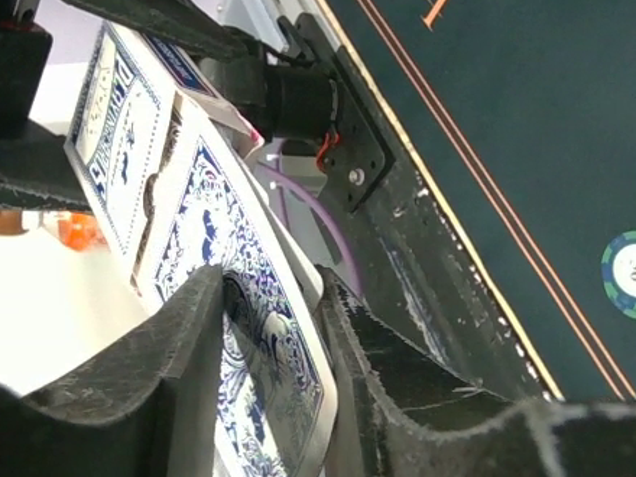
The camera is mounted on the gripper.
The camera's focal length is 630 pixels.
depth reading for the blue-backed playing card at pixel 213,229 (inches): 6
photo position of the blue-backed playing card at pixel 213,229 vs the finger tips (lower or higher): higher
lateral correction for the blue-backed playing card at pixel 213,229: left
